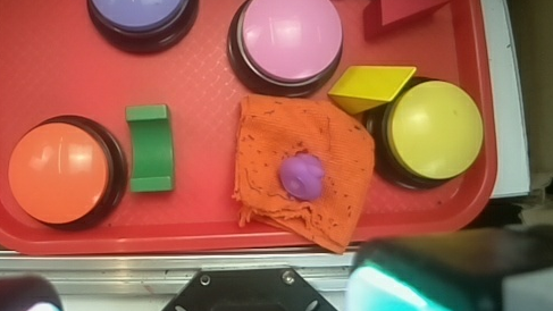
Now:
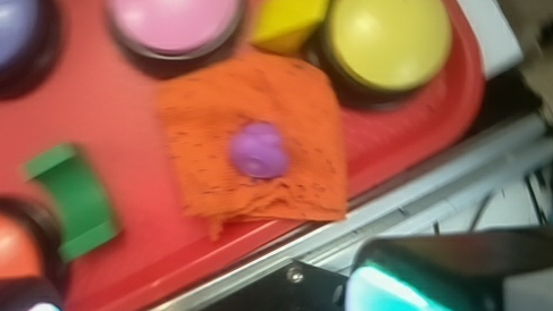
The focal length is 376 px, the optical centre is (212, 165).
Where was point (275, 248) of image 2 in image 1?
[280, 252]
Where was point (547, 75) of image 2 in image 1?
[540, 217]
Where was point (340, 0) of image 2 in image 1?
[408, 92]
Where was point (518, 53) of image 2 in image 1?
[525, 189]
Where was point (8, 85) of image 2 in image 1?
[136, 43]
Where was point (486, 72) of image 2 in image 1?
[493, 192]
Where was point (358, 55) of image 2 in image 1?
[404, 138]
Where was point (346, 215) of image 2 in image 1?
[344, 252]
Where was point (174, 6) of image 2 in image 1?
[288, 44]
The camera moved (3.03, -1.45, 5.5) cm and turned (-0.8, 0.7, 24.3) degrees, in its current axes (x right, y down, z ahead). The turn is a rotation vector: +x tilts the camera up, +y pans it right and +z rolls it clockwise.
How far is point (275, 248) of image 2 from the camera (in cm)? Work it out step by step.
Same point in image 1: (280, 252)
Lens distortion: small
With the camera's turn undone = (280, 252) rotated by (0.8, -0.7, -24.3) degrees = (304, 212)
Disparity in y = 212 − 248 = -36 px
Pixels from centre = 212 − 165 = 47 px
Depth = (focal length × move down − pixels from centre × move ahead) / disparity = (376 × (-1.45) − 47 × 5.5) / (-36) = (-545.2 − 258.5) / (-36) = -803.7 / (-36) = 22.3 cm
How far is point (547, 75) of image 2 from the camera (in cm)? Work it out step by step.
Same point in image 1: (540, 217)
Lens distortion: too large to triangulate
Depth ≈ 23.9 cm
